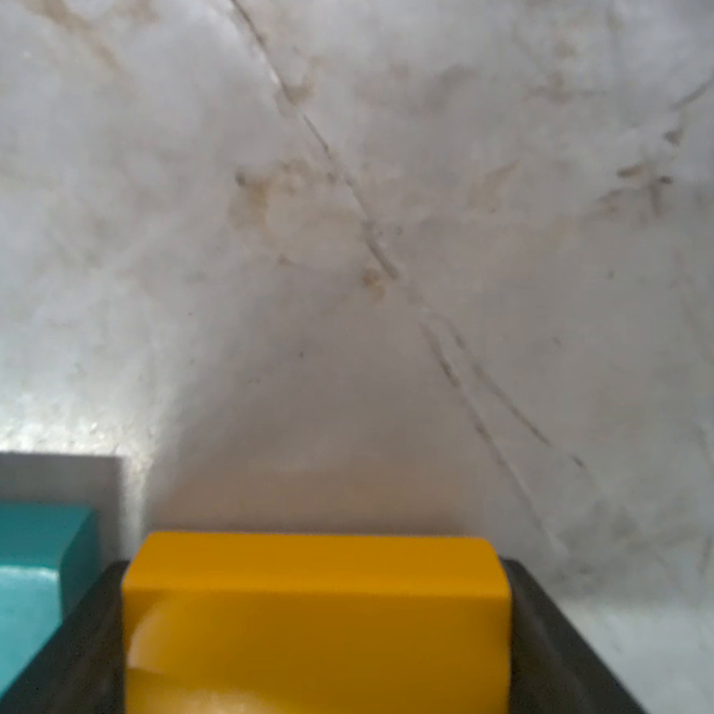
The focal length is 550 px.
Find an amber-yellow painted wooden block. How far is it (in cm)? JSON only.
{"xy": [309, 649], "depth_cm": 8.2}
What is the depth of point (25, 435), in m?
0.10
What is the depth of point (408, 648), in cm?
8.2
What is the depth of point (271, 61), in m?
0.08
